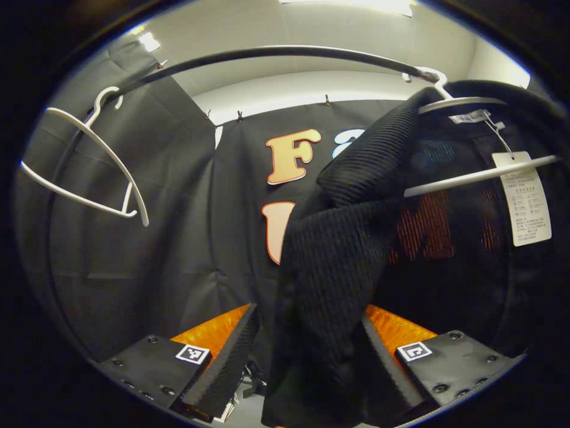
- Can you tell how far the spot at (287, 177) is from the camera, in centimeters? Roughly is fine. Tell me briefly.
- In this image, the depth of the spot at (287, 177) is roughly 87 cm.
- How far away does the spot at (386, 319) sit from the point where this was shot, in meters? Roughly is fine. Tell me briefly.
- In camera coordinates, the spot at (386, 319) has a depth of 0.09 m.
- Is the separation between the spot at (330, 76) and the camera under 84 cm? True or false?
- false
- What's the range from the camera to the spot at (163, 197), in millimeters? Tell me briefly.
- The distance from the camera to the spot at (163, 197) is 697 mm.
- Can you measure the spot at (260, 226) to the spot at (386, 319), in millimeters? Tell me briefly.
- Measured point to point, the spot at (260, 226) and the spot at (386, 319) are 812 mm apart.
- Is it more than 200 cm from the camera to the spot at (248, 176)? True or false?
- false
